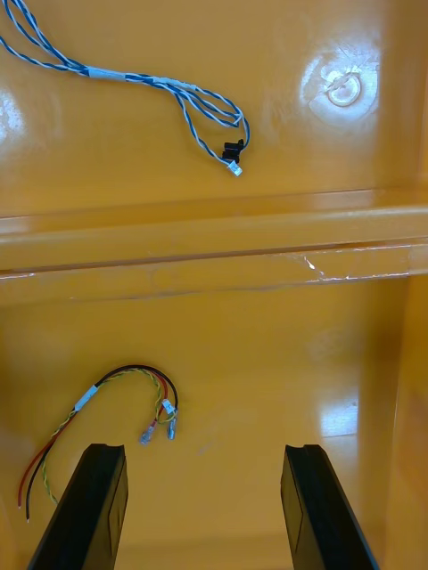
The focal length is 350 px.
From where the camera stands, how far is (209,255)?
15.4 cm

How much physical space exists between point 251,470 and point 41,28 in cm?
31.3

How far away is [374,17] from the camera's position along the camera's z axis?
18.6 centimetres

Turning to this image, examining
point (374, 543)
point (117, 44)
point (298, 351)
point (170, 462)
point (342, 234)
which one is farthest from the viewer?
point (374, 543)

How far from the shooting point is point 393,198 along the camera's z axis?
17.9 centimetres

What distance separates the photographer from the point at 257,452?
26.2 centimetres

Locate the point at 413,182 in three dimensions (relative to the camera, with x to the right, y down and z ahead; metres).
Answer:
(0.125, -0.062, 0.211)

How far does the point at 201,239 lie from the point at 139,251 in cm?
2.8

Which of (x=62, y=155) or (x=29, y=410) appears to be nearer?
(x=62, y=155)

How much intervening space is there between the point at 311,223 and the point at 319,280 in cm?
2.6

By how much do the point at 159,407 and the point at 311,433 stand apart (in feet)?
0.373

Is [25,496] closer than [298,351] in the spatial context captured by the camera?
No

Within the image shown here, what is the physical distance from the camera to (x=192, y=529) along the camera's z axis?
280mm

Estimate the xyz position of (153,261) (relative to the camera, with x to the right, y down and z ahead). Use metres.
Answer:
(-0.023, -0.010, 0.154)

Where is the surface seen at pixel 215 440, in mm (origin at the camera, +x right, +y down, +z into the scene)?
(7, 114, 257)

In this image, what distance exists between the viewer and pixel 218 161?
20.4 cm

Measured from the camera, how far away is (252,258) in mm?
156

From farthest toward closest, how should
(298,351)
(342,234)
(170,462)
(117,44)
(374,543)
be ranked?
1. (374,543)
2. (170,462)
3. (298,351)
4. (117,44)
5. (342,234)

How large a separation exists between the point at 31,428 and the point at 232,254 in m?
0.204

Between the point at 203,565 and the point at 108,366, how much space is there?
198mm

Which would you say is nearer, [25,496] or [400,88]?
[400,88]

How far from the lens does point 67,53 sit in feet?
0.609

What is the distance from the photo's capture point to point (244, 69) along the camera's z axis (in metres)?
0.191
